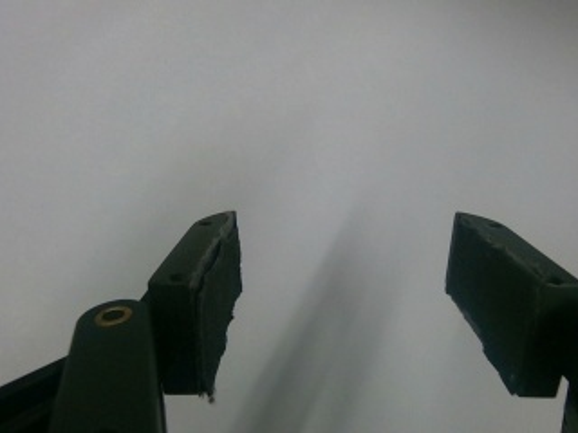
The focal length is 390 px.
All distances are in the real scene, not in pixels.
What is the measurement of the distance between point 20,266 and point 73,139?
0.209ft

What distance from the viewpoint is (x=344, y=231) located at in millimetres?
178

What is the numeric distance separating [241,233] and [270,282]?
0.085 ft

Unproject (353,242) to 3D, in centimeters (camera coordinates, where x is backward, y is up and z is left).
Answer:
(-17.6, -1.2, -2.9)

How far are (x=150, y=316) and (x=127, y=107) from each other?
0.161 meters

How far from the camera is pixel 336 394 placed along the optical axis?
0.491 ft

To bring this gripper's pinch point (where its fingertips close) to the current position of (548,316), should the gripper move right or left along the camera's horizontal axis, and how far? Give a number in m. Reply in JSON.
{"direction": "right", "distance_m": 0.031}

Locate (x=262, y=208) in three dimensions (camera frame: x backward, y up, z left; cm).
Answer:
(-18.2, 0.4, 1.2)

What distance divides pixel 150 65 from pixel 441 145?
6.33 inches

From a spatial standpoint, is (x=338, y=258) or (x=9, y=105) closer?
(x=338, y=258)

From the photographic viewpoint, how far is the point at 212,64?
21.7cm

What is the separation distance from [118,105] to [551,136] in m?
0.230

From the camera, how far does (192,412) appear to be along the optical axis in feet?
0.480

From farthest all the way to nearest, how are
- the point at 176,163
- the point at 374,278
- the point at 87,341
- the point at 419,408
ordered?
the point at 176,163 > the point at 374,278 > the point at 419,408 > the point at 87,341

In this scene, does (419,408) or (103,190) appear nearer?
(419,408)

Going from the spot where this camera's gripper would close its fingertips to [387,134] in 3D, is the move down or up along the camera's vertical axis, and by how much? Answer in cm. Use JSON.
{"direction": "up", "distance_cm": 5.0}

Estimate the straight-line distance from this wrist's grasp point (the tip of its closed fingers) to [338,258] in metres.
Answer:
0.061

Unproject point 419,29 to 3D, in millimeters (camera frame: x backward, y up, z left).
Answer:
(-235, 114, -80)

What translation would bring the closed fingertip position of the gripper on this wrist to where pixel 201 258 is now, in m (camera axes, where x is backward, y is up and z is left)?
(0.034, -0.001, 0.033)

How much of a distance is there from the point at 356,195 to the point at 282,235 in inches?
1.60

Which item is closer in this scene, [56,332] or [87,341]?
[87,341]

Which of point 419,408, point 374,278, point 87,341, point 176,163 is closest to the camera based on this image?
point 87,341

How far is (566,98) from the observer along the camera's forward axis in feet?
0.712

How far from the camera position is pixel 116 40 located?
22.2cm

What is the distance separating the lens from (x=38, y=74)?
210 mm

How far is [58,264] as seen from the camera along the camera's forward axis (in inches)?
6.64

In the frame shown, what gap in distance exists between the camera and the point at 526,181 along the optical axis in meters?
0.192
